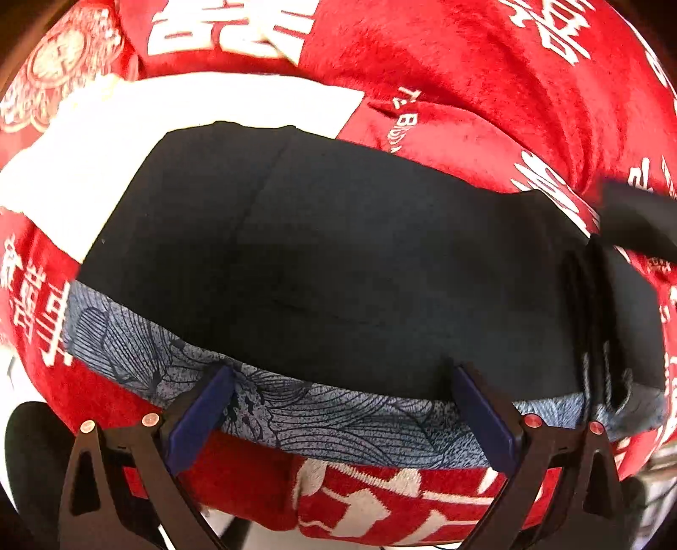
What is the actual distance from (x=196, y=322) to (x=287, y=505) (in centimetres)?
10.3

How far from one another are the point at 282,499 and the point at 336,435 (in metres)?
0.054

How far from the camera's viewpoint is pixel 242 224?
0.378 ft

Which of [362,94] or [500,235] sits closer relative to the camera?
[500,235]

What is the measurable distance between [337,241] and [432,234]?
2.12 inches

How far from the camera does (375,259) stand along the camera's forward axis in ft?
0.398

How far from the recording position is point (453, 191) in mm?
160

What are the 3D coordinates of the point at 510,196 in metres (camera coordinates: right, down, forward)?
(0.139, -0.075, 0.173)

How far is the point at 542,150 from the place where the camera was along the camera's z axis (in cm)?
30.9

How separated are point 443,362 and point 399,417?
0.031 meters

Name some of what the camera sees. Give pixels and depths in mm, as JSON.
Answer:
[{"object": "blue patterned cloth", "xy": [321, 419], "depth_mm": 98}, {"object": "red blanket", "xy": [486, 85], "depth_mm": 264}, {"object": "dark pants", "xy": [338, 262], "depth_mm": 117}, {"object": "blue-grey printed fabric", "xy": [296, 415], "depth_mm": 98}]

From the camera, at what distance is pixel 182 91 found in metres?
0.225

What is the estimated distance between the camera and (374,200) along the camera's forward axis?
0.138 m

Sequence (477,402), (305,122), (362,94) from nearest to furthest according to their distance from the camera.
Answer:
(477,402) → (305,122) → (362,94)

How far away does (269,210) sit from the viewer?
12.1 centimetres

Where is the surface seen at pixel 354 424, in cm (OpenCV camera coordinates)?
(0.5, 5.6, 9.8)

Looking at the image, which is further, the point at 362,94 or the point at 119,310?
the point at 362,94

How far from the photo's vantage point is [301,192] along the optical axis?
0.423 feet
